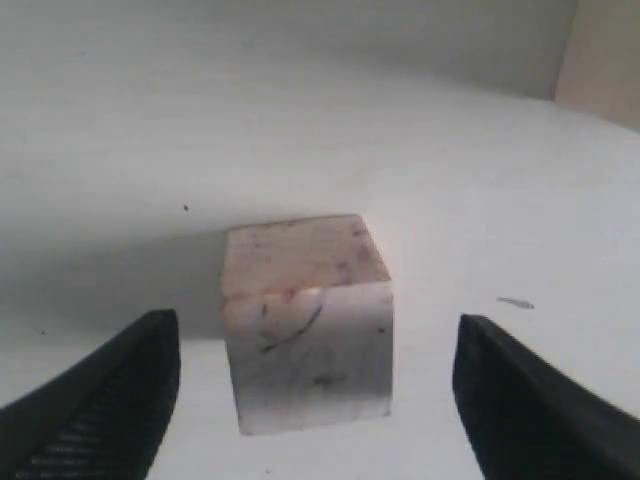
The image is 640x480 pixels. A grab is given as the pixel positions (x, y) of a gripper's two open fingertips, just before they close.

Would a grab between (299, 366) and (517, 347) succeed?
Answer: No

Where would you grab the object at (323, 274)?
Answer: [[194, 305], [406, 287]]

